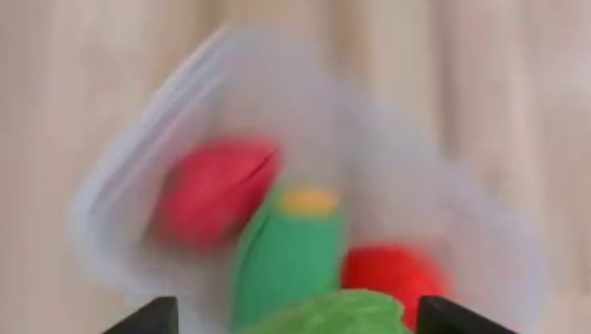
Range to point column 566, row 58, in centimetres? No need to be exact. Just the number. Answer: 40
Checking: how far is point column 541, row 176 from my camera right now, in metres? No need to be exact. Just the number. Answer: 0.36
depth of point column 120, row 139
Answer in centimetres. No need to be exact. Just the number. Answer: 28
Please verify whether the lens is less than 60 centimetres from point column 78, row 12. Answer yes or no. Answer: Yes.
